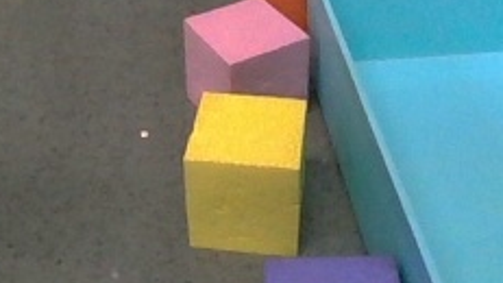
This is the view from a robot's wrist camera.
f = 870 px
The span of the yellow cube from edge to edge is 60 millimeters.
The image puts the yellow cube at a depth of 437 millimeters.
